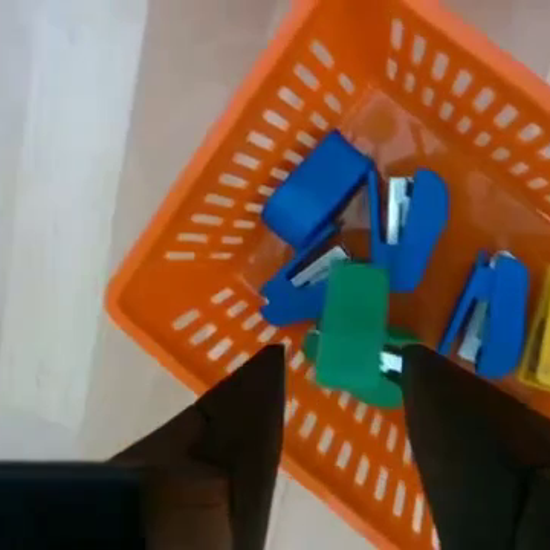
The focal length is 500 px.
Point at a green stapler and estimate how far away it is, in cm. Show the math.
Position in the image: (350, 330)
Endpoints: (348, 391), (377, 268)
Span in the image = √((377 - 348)² + (391 - 268)²) = 126 px
Real span ≈ 3.8 cm
Depth = focal length × real span / span in the image = 500 × 3.8 / 126 = 15.1 cm
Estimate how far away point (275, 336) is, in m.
0.177
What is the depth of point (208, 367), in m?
0.146
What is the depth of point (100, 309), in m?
0.208
